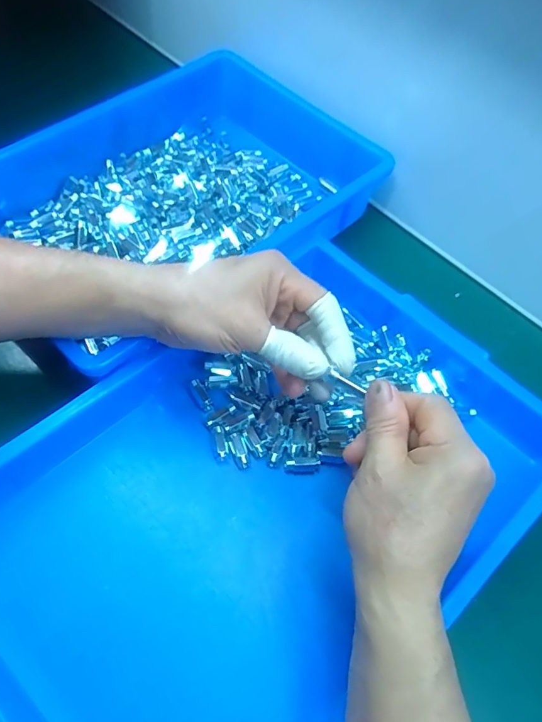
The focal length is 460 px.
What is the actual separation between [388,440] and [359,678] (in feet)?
0.431

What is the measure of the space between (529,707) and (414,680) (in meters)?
0.154

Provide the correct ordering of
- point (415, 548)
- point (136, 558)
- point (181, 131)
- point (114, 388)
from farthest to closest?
point (181, 131) > point (114, 388) > point (136, 558) > point (415, 548)

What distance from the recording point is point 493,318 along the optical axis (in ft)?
1.596

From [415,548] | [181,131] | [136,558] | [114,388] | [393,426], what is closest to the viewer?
[415,548]

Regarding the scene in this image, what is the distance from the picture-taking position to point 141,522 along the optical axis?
0.319m

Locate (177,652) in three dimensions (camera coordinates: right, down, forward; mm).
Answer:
(-62, 196, 271)

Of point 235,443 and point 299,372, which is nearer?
point 299,372

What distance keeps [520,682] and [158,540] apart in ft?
0.890

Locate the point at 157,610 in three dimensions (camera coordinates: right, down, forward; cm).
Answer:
(-7.9, 17.4, 28.7)

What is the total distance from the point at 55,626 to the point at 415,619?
0.231 meters

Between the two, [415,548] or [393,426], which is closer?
[415,548]

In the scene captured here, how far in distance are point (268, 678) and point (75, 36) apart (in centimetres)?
80.0

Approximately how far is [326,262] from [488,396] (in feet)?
0.603

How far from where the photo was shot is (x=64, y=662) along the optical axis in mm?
261

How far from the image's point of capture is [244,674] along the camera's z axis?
26.1cm

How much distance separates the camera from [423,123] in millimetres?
560

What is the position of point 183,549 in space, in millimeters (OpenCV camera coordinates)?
(-64, 140, 312)

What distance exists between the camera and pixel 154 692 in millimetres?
254

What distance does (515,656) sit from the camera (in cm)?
29.8

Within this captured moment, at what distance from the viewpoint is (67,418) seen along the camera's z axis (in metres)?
0.323

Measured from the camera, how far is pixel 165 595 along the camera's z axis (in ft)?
0.961
